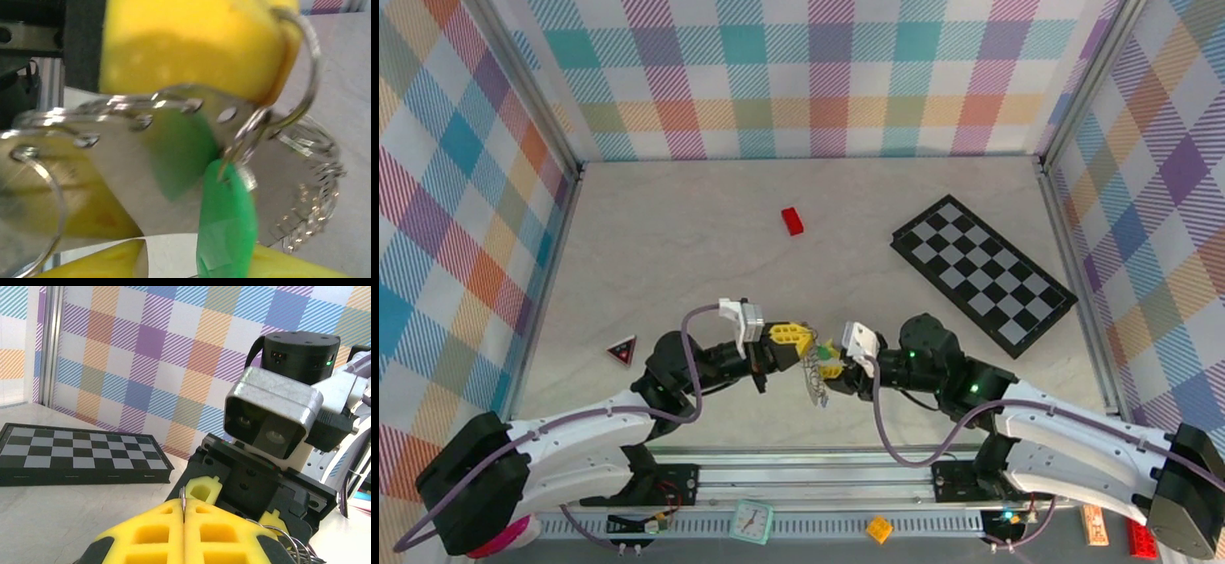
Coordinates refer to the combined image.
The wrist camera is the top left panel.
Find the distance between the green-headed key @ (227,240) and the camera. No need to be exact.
71 millimetres.
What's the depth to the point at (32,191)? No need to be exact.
67 millimetres.
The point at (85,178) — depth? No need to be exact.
68 millimetres.
